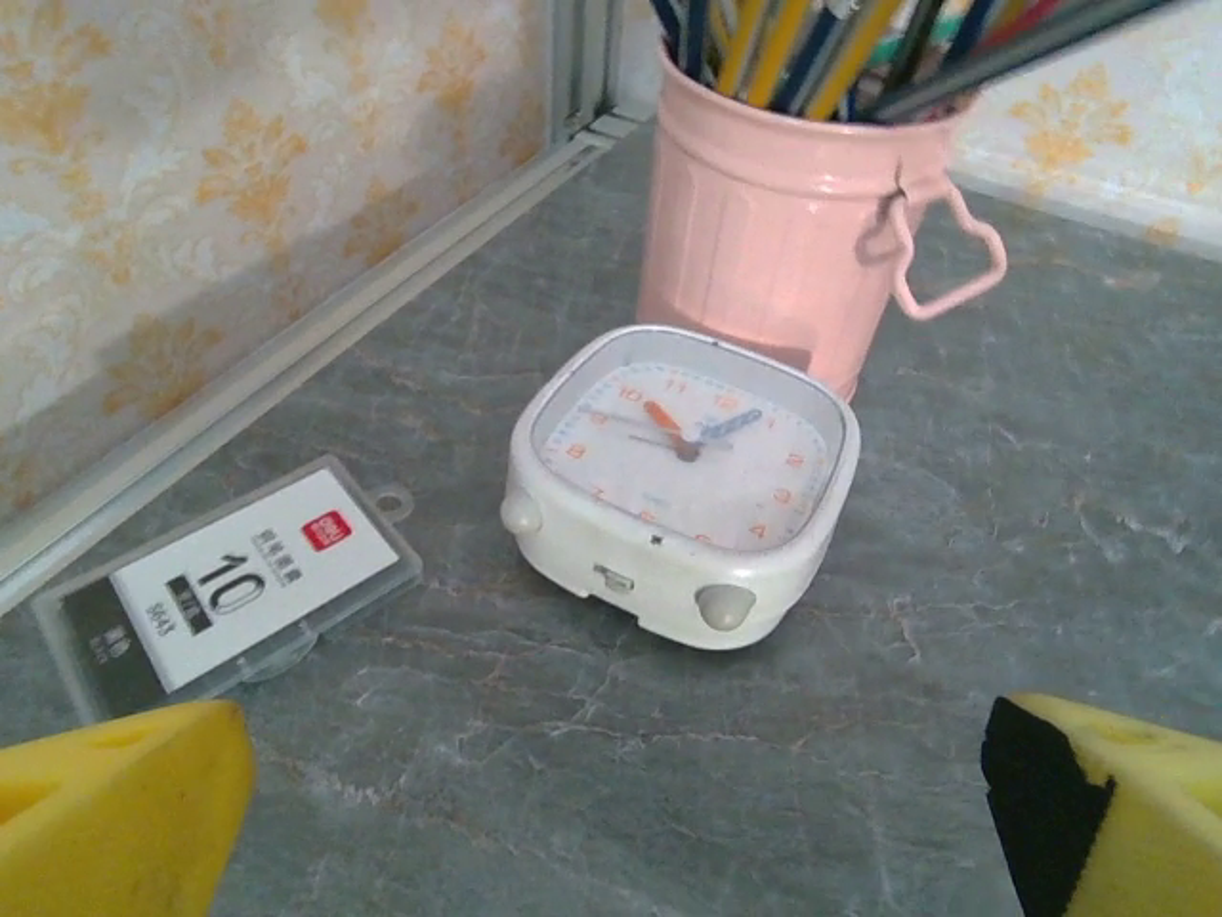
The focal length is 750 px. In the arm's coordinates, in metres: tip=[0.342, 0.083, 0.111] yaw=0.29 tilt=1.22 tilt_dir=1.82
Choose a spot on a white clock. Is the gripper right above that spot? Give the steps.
White clock: pixel (678, 478)
Going straight down, the gripper lands: below the picture
Error right in the picture ≈ 0.024 m
Error up in the picture ≈ 0.100 m
Picture right, in the arm's axes = (cos(yaw), sin(yaw)) = (cos(0.29), sin(0.29)) = (0.958, 0.286)
Picture up, in the arm's axes = (-sin(yaw), cos(yaw)) = (-0.286, 0.958)
Move = error right * picture right + error up * picture up = 0.024 * (0.958, 0.286) + 0.100 * (-0.286, 0.958) = (-0.006, 0.103) m
New position = tip + move = (0.342, 0.083) + (-0.006, 0.103) = (0.336, 0.186) m
Length of the move = sqrt((-0.006)^2 + 0.103^2) = 0.103 m
Lined up (within 0.02 m)? 0.103 >= 0.02, so no
